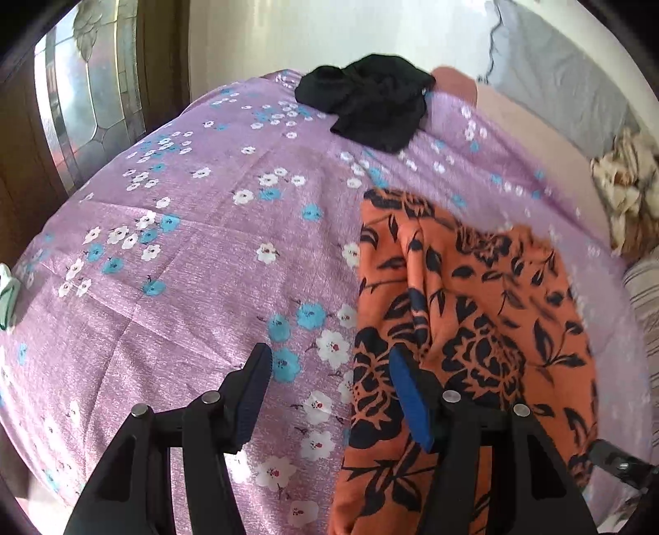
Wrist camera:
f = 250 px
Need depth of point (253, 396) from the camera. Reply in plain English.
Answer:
Point (253, 396) sits about 8.5 cm away.
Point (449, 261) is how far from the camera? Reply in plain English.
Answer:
Roughly 16.7 cm from the viewpoint.
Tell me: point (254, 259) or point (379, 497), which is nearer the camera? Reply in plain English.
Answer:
Looks like point (379, 497).
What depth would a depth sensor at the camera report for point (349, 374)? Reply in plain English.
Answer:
15.3 cm from the camera.
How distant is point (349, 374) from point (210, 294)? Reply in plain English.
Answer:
approx 11.2 cm
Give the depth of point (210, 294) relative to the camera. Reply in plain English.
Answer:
16.9 cm from the camera.
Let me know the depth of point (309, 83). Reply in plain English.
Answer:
35.0 cm from the camera.
